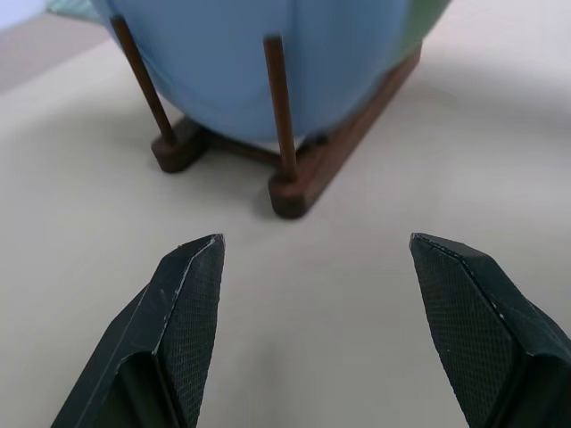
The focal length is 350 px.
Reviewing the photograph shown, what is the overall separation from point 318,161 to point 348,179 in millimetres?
24

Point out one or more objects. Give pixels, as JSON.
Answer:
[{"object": "blue plate", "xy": [213, 63]}]

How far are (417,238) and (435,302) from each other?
20mm

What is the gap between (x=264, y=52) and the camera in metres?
0.140

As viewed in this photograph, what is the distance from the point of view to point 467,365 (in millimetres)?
72

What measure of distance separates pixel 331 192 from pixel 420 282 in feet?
0.361

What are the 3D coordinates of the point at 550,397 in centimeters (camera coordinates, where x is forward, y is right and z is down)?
(5.6, 4.3, 3.0)

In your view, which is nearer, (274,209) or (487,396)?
(487,396)

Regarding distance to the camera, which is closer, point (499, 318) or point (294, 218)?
point (499, 318)

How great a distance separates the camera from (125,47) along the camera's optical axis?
17.5 centimetres

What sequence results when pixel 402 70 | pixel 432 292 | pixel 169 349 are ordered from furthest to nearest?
pixel 402 70 > pixel 432 292 > pixel 169 349

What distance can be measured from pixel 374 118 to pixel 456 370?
0.194m

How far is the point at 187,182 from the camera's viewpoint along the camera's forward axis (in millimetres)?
222

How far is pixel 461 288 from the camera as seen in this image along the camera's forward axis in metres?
0.074

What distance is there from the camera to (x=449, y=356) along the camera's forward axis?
0.080m

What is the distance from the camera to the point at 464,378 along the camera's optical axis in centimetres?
7.3

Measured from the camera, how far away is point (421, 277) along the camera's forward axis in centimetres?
10.0

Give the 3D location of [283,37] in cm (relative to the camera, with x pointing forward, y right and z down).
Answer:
(13.8, -0.1, -7.0)
